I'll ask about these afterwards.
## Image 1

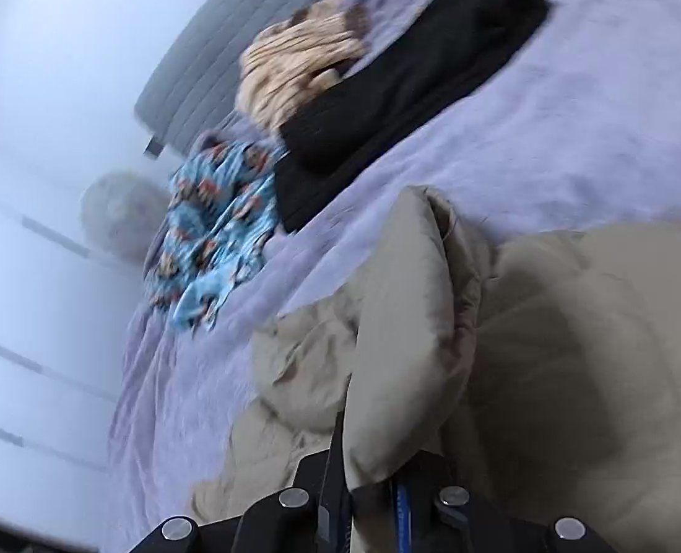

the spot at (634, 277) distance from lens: 0.152 meters
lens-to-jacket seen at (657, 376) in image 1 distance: 0.117 meters
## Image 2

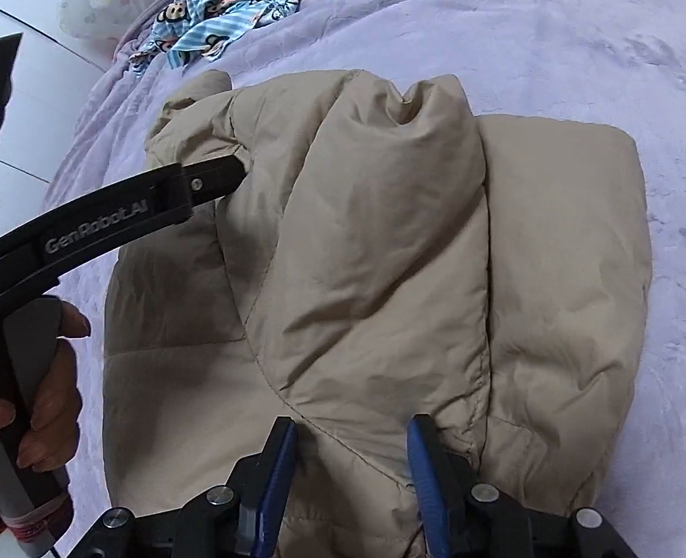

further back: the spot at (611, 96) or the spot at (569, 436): the spot at (611, 96)
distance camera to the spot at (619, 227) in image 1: 0.179 meters
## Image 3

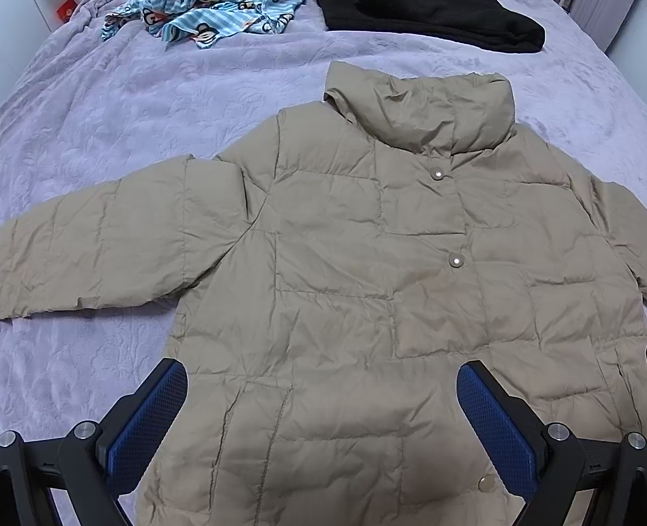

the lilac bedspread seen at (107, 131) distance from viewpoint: 0.379 meters
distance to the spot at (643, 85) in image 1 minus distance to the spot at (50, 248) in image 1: -1.458 meters
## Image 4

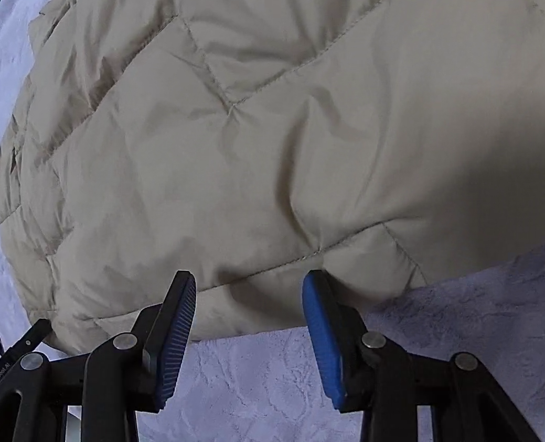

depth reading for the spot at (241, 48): 0.109 meters
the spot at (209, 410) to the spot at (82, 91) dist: 0.229 meters
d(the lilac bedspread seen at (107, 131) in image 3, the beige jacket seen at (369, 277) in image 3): 0.434 meters
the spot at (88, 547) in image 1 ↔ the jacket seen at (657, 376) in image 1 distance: 1.914 meters
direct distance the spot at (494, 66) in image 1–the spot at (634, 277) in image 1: 0.340 meters
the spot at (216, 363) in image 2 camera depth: 0.136 meters
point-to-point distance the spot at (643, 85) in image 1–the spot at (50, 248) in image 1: 2.374 meters
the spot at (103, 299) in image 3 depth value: 0.255 meters
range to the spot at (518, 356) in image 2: 0.105 meters
